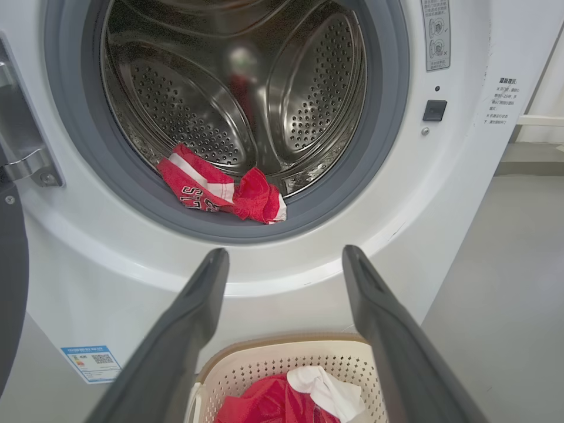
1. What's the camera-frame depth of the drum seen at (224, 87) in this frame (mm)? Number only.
611
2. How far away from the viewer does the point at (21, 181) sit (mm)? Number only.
292
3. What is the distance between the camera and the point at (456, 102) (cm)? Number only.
30.1
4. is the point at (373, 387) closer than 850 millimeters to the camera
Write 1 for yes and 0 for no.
1
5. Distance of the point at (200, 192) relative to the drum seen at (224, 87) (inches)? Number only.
13.6
